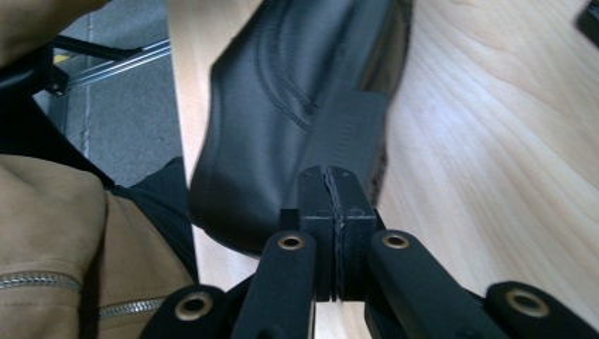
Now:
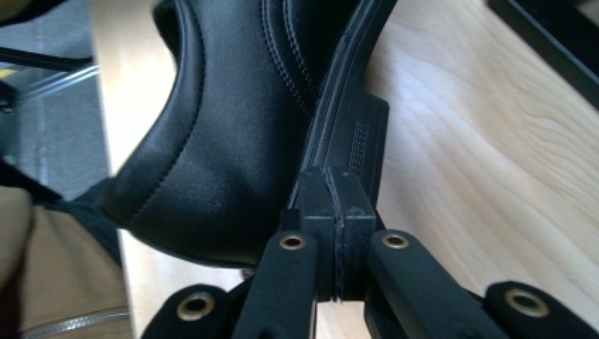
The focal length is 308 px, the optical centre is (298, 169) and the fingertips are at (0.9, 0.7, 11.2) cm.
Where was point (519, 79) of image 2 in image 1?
out of view
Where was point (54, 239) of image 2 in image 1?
[125, 224]
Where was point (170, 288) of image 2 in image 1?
[237, 278]
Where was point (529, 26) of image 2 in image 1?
out of view
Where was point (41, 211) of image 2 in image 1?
[111, 196]
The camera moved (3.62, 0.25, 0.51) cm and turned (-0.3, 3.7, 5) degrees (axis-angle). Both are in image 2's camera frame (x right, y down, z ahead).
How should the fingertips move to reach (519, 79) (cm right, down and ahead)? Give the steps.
Same point in image 1: out of view, so can't triangulate
Estimated depth ≈ 20.2 cm
Right of the camera = (x − centre x) × depth / focal length = (519 − 298) × 20.2 / 308 = 14.5 cm
Down from the camera = (y − centre y) × depth / focal length = (79 − 169) × 20.2 / 308 = -5.9 cm
Offset = (right, down, depth) − fingertips = (14.5, -5.9, 20.2) − (0.9, 0.7, 11.2) = (13.6, -6.6, 9.0) cm
Between the fingers? no
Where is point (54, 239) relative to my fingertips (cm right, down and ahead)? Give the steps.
Same point in image 1: (125, 224)
Lens distortion: small
Without the rotation = (125, 224) rotated by (0.3, -3.7, -5) degrees = (104, 241)
Disparity in x = 104 − 54 = 50 px
Pixels from centre = 104 − 298 = -194 px
Depth = (focal length × move right − pixels from centre × move ahead) / disparity = (308 × 3.62 − (-194) × 0.51) / 50 = (1114.96 − (-98.94)) / 50 = 1213.9 / 50 = 24.3 cm
Right of the camera ≈ -19.5 cm
Down from the camera ≈ 5.6 cm
Offset = (right, down, depth) − fingertips = (-19.5, 5.6, 24.3) − (0.9, 0.7, 11.2) = (-20.4, 4.9, 13.1) cm
Between the fingers? no
